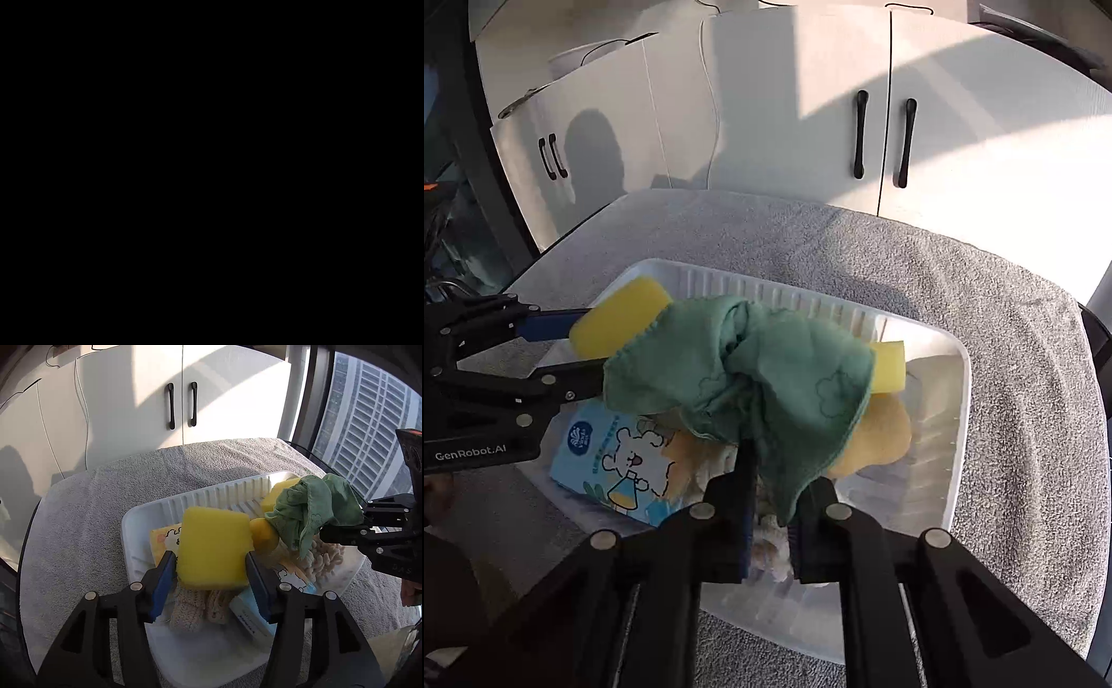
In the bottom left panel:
Need depth of pixel <198, 643> from the camera. Say it as you would aloud.
eleven centimetres

Distance of the yellow sponge at <213, 547> from the lens? Say it as you would aloud.
twelve centimetres

In this picture, how far from the camera is pixel <294, 419>? Say it as you would aloud.
fifty centimetres

Find the distance between pixel <238, 633> and the camera. Say it as you would aloud.
twelve centimetres

what is distance between pixel <336, 499> and the yellow sponge at <213, 547>
Say it as you would aloud.
twelve centimetres

